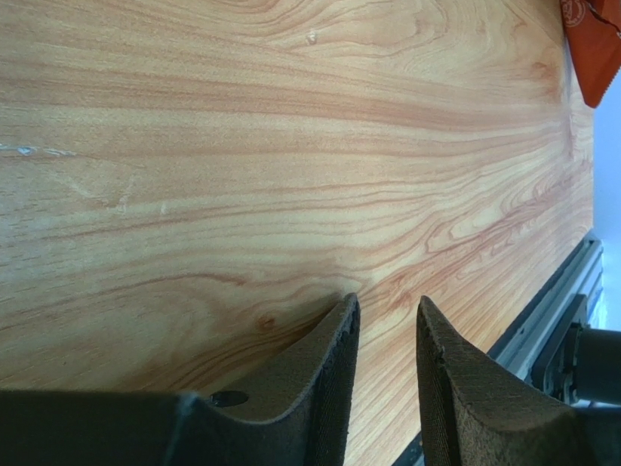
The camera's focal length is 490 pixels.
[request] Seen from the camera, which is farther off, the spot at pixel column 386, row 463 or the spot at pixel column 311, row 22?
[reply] the spot at pixel column 386, row 463
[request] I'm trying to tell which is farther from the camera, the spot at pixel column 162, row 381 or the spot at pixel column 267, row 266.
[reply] the spot at pixel column 267, row 266
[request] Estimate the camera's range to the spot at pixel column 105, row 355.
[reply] roughly 93 mm
